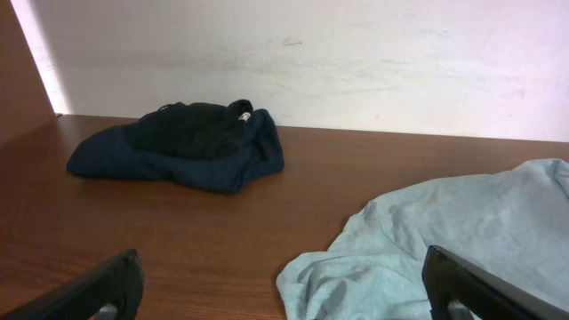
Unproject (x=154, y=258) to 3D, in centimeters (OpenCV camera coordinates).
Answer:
(-13.9, 10.4, 30.5)

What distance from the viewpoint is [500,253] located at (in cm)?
31.9

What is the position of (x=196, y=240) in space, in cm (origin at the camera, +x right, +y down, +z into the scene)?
(-10.1, 9.1, 33.0)

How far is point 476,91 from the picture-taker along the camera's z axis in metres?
0.559

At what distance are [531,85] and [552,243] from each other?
35.3 centimetres

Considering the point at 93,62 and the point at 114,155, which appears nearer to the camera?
the point at 114,155

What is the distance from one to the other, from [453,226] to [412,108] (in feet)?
0.995

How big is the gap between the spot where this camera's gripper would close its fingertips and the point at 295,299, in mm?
192

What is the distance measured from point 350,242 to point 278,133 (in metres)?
0.316

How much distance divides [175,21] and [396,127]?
0.490 m

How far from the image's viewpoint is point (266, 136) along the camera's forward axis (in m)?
0.526

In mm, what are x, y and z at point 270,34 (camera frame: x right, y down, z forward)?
(-27, -238, 542)

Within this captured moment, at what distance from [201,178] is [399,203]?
273 millimetres

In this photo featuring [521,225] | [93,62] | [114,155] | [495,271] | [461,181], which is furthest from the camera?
[93,62]

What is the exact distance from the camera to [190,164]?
396mm

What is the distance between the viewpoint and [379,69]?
0.556 meters

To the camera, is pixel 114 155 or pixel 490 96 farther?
pixel 490 96

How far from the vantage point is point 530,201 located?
1.325ft

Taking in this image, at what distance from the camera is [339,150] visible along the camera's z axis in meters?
0.533

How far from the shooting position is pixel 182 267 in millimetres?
297

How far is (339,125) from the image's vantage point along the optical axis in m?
0.620

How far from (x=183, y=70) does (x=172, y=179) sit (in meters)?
0.279

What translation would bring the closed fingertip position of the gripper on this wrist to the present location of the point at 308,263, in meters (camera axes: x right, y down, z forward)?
(0.025, 0.071, 0.199)

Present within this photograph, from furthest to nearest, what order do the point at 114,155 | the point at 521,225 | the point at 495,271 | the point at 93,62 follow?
the point at 93,62 → the point at 114,155 → the point at 521,225 → the point at 495,271

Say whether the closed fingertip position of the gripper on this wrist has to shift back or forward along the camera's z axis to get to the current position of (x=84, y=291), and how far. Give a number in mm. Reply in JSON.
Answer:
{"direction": "back", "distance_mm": 27}

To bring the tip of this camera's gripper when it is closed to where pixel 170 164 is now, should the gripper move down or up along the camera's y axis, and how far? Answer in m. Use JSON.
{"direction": "up", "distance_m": 0.028}

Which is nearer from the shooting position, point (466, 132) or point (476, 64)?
point (476, 64)
